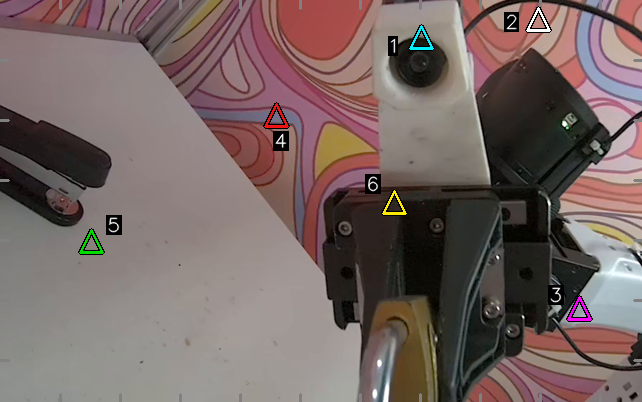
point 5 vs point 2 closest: Point 5.
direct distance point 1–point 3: 238 mm.
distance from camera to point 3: 309 mm.
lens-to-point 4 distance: 848 mm.
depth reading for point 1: 166 mm.
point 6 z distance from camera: 197 mm.
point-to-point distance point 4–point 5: 408 mm.
